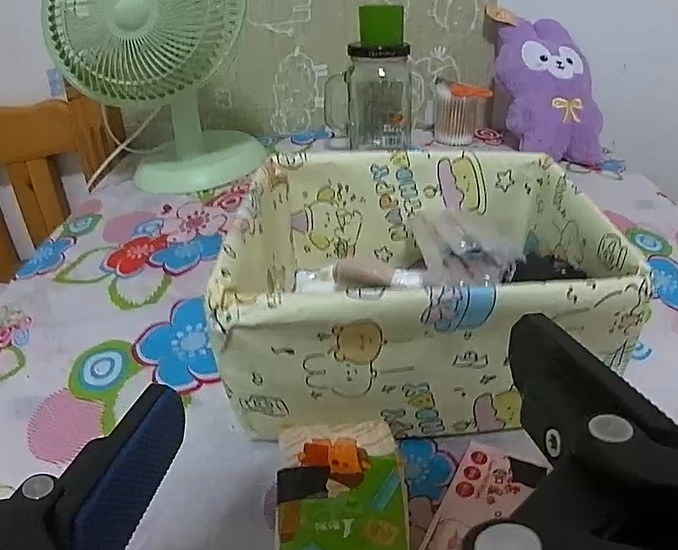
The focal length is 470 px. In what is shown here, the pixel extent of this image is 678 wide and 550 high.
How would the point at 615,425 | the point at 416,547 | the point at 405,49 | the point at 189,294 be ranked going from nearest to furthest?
the point at 615,425, the point at 416,547, the point at 189,294, the point at 405,49

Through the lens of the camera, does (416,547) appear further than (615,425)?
Yes

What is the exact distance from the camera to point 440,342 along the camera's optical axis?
0.189 m

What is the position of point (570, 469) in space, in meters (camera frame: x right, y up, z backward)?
(0.032, -0.028, -0.057)

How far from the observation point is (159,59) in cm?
39.7

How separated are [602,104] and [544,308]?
64.2 centimetres

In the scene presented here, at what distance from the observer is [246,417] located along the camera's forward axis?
0.725ft

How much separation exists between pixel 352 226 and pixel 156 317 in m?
0.158

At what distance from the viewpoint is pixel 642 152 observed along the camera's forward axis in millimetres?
681

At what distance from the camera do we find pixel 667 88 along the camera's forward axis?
613 mm

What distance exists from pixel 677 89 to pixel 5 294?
0.991 m

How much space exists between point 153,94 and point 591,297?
1.441 ft

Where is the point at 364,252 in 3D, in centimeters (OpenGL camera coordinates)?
(1.8, 1.6, -33.1)

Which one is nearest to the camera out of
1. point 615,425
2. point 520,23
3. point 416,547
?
point 615,425

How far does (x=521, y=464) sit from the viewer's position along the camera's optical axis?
0.209m

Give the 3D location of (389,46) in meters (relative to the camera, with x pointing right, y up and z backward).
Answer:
(0.053, 0.253, -0.476)

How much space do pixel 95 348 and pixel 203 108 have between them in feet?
1.482

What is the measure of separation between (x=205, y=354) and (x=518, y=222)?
9.20 inches

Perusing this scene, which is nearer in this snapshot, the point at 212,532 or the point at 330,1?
the point at 212,532

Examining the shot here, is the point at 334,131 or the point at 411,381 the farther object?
the point at 334,131

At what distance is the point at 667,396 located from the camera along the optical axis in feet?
0.759

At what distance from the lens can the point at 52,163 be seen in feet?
2.140

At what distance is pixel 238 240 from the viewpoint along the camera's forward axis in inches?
8.71
